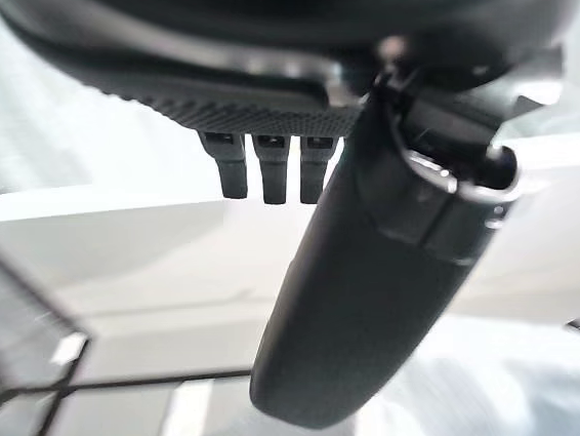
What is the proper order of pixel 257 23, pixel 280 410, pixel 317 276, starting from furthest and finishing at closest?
pixel 280 410, pixel 317 276, pixel 257 23

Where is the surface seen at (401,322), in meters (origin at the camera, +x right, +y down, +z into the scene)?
(0.027, 0.026, 0.074)

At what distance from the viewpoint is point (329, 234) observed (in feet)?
0.228

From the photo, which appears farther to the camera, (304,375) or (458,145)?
(304,375)

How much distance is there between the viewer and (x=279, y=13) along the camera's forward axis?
46mm

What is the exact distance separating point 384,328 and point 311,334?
0.020 metres

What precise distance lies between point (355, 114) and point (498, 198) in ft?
0.103

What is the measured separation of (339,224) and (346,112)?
2.3 centimetres

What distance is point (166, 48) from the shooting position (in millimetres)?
51

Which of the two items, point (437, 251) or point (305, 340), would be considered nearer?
point (437, 251)

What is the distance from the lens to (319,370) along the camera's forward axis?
91 millimetres

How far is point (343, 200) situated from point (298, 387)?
0.068 m

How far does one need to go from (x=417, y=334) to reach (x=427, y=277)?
19 mm

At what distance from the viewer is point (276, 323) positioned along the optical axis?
0.305ft

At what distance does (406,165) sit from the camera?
56mm

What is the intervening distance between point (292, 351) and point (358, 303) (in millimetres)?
30

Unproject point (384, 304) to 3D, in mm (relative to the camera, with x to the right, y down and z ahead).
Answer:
(23, 21, 72)

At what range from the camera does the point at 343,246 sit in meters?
0.068

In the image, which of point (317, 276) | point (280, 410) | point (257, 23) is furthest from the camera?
point (280, 410)

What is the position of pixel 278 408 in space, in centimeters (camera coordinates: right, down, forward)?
(-0.4, 6.8, 10.7)

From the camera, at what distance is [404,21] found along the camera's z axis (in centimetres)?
4.6

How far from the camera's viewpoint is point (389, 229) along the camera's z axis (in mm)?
62
